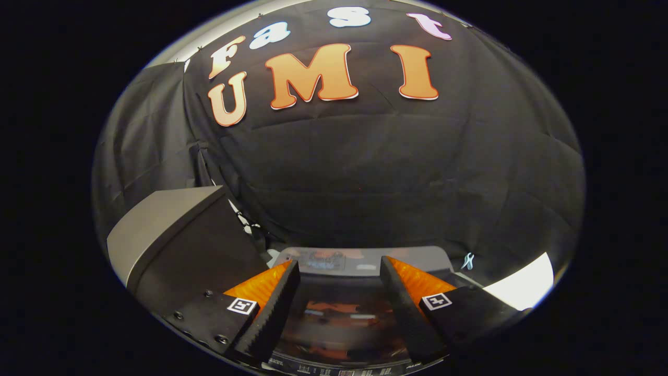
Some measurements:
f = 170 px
Please report the distance between the lens and pixel [461, 183].
Options: 64.7 centimeters | 212.9 centimeters | 117.3 centimeters | 386.3 centimeters
64.7 centimeters
Say the depth of the black cloth wall at [365, 172].
Options: 72.4 centimeters | 109.6 centimeters
72.4 centimeters
What's the as-the-crow-flies distance from pixel [340, 219] to the black cloth wall at [365, 172]?
Options: 11.6 centimeters | 6.8 centimeters | 34.1 centimeters | 19.9 centimeters
34.1 centimeters
From the camera's point of view, is pixel [386, 155] or pixel [458, 246] farther away?
Options: pixel [386, 155] | pixel [458, 246]
pixel [458, 246]
Need depth of pixel [477, 203] from the camera.
Options: 67.1 centimeters | 41.3 centimeters | 15.6 centimeters | 25.4 centimeters
67.1 centimeters
distance from camera to pixel [357, 201]?
Options: 135.1 centimeters | 30.2 centimeters | 49.7 centimeters | 82.0 centimeters
82.0 centimeters
Check whether the distance from the camera to pixel [293, 184] exceeds 100 centimeters.
Options: No | Yes
No
How far is pixel [357, 201] to pixel [477, 203]?
Options: 64.3 centimeters | 124.8 centimeters
64.3 centimeters
